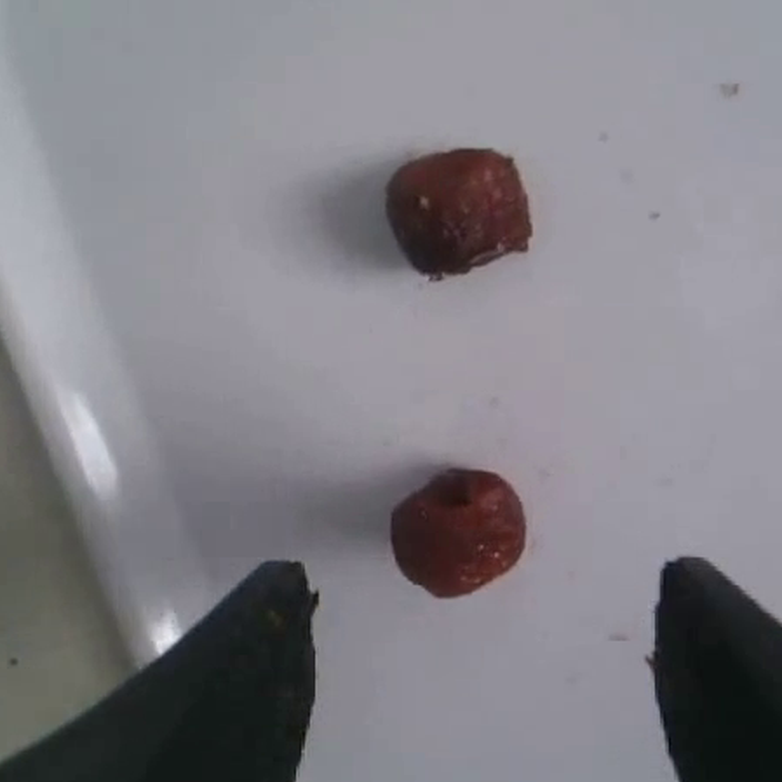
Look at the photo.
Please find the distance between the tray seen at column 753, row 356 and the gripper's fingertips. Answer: ~7.6 centimetres
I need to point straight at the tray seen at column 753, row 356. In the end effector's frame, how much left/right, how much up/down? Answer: 5.1 centimetres right, 2.2 centimetres up
